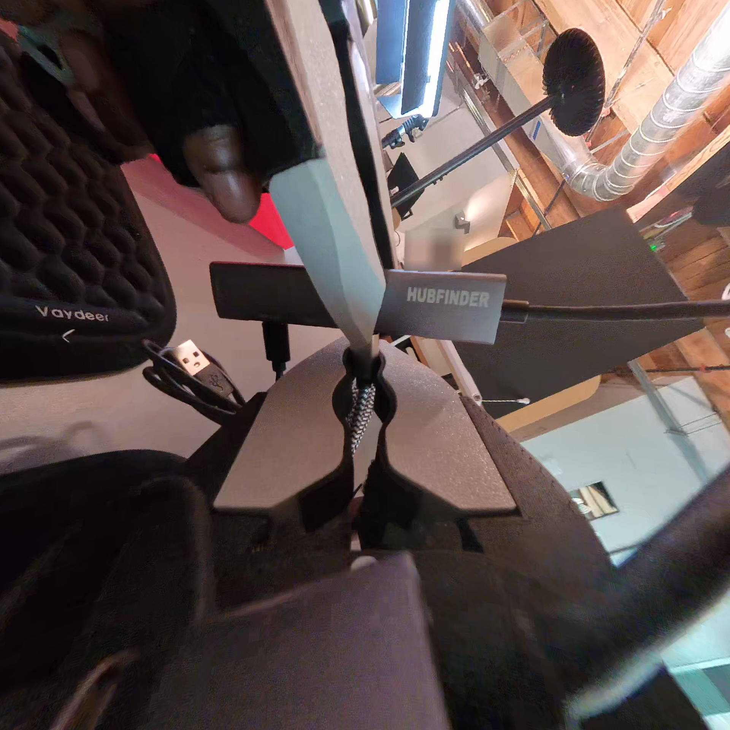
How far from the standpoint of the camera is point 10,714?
70 millimetres

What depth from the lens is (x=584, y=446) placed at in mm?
4162

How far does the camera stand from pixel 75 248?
0.13 metres

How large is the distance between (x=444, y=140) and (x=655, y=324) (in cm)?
558.1

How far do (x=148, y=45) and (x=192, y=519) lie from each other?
9.7 centimetres

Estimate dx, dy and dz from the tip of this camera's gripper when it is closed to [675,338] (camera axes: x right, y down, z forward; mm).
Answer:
(567, -41, 414)

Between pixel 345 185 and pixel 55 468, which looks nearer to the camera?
pixel 345 185

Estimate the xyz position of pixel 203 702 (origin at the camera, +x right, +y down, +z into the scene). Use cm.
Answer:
(-2.0, 4.2, 3.8)

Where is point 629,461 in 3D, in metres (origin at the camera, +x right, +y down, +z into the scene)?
(3.460, 1.266, 4.008)

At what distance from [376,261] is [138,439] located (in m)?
0.14

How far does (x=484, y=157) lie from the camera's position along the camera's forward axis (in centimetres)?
464.5

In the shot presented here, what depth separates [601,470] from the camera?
13.426 feet

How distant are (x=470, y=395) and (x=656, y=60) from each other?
3879 millimetres

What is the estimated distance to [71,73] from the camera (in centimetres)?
8.9

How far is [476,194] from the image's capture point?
15.387 feet

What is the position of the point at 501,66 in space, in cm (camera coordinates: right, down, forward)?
(137.4, -301.0, 308.7)

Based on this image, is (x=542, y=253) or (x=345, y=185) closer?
(x=345, y=185)

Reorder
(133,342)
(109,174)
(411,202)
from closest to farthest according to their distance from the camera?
1. (133,342)
2. (109,174)
3. (411,202)

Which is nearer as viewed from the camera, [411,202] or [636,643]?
[636,643]

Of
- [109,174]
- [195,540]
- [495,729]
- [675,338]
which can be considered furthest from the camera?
[675,338]

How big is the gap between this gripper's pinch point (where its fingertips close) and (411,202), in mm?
1976

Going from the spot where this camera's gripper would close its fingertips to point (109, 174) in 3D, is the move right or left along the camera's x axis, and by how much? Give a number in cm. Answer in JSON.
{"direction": "left", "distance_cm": 14.5}

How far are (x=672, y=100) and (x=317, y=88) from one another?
2.87 meters

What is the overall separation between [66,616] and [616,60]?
4213 millimetres

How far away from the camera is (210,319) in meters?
0.23

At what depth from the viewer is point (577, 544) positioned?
58mm

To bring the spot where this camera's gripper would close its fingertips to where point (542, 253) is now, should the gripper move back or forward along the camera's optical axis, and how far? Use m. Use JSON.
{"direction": "forward", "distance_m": 0.449}
